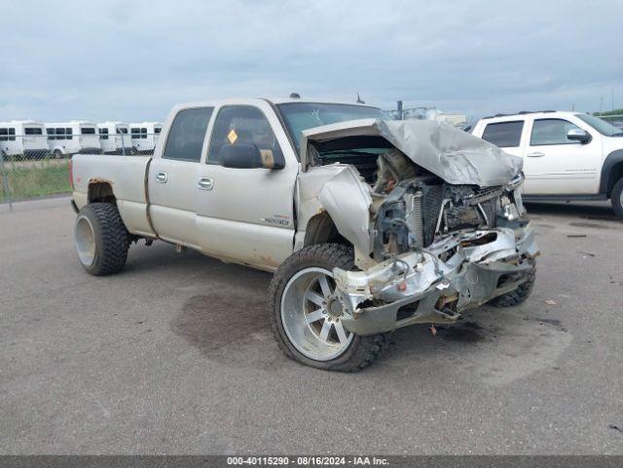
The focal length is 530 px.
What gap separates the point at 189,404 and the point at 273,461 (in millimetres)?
820

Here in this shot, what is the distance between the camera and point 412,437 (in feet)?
9.43

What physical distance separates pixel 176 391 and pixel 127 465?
78 centimetres

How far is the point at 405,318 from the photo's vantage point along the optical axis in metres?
3.32

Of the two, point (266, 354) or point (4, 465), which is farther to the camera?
point (266, 354)

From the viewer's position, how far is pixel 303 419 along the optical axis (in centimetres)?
309

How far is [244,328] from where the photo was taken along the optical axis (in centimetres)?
455

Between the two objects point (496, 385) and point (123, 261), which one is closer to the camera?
point (496, 385)

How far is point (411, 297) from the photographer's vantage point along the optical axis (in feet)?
10.5

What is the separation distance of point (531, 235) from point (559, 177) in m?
6.00

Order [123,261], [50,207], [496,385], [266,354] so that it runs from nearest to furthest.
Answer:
[496,385]
[266,354]
[123,261]
[50,207]

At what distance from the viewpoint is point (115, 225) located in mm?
6172

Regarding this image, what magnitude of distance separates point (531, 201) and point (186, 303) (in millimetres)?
7490

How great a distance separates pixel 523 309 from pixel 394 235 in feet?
6.65

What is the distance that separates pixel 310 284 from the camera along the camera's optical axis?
3865 millimetres

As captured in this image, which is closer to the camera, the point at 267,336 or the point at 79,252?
the point at 267,336

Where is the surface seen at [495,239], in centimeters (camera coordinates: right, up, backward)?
(126, -4, -365)

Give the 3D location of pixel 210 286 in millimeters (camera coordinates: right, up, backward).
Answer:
(-1102, -569, -5836)

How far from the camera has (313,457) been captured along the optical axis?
108 inches

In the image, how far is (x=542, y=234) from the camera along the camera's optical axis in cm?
802

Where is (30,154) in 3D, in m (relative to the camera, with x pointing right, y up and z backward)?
(-14.58, 4.12, -27.70)

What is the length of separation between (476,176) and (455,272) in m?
0.78

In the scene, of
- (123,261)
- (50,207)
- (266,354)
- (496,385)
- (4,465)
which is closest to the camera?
(4,465)
